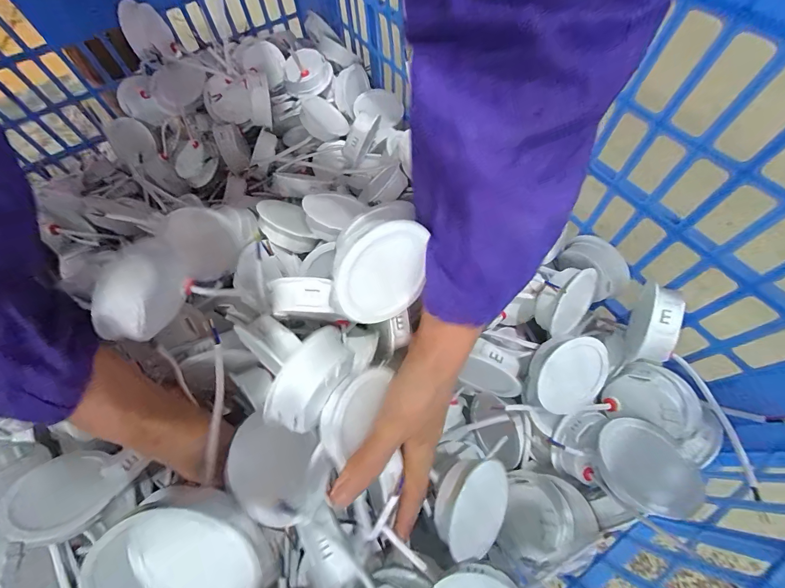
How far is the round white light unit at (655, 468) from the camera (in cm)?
26.9
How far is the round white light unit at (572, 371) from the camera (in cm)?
30.5
